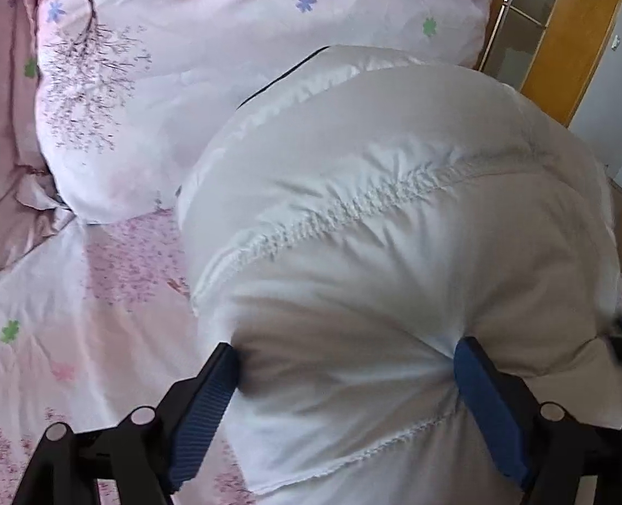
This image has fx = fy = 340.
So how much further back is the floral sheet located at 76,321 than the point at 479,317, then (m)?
0.108

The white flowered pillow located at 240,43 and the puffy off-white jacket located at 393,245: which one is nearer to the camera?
puffy off-white jacket

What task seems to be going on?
handling a puffy off-white item on a bed

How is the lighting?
soft indoor daylight

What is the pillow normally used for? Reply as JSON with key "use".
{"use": "resting the head"}

